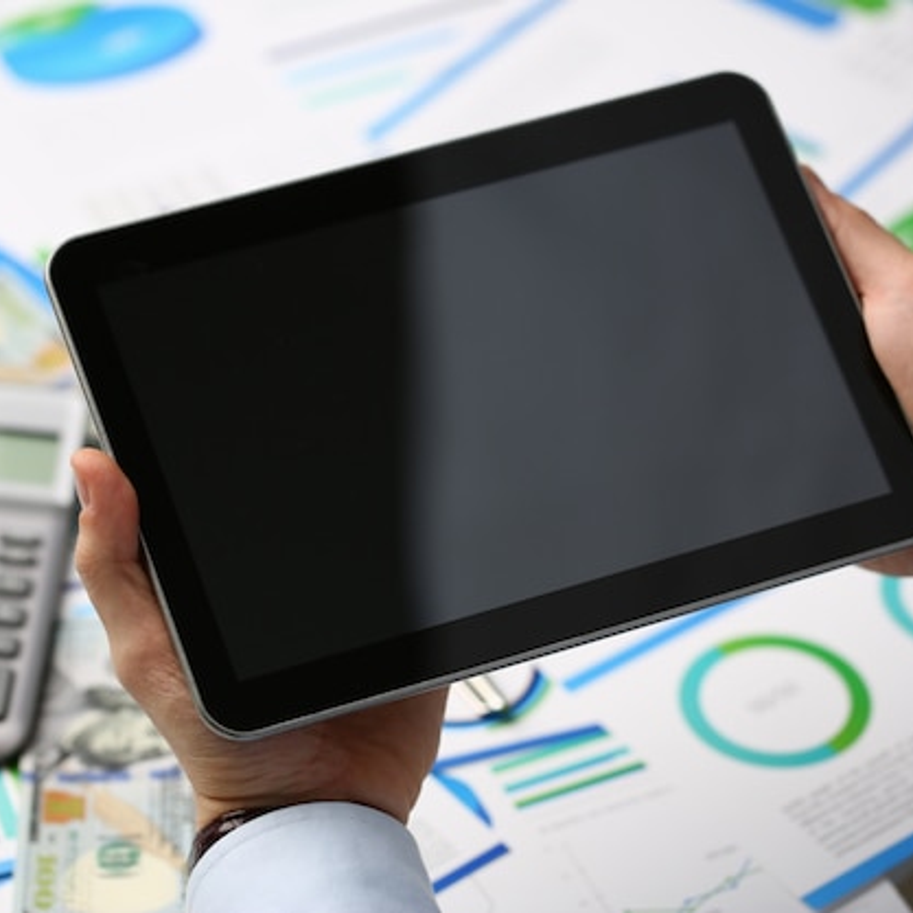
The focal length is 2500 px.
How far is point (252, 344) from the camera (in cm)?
84.0
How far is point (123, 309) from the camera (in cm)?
82.8
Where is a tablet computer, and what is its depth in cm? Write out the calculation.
Location: (489, 403)
Endpoints: (121, 463), (863, 331)
Span in pixels = √((863 - 121)² + (463 - 331)²) = 754 px
Real span ≈ 25.7 cm
Depth = focal length × real span / span in pixels = 2500 × 25.7 / 754 = 85.2 cm
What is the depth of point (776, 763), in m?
0.929
